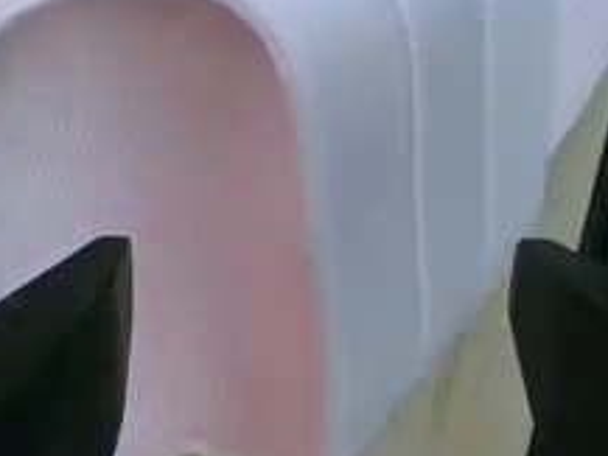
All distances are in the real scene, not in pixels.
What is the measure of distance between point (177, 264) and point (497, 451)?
0.202 m

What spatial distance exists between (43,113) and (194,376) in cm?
6.2

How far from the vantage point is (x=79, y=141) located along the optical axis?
0.159m

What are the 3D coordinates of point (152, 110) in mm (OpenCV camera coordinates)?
(-27, -21, 160)

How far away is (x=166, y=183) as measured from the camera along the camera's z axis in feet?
0.547

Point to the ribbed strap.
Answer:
(320, 96)

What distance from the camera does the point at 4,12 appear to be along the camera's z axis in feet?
0.475

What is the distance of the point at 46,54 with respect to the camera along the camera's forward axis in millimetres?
149

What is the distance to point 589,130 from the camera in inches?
11.97

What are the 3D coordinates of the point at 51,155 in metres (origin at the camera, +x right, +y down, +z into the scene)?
(-0.045, -0.013, 0.158)

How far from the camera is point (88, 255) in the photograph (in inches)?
3.89

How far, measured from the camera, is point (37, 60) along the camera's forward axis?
5.87 inches

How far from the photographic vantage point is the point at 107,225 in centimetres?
16.9

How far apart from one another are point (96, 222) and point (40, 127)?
22 millimetres
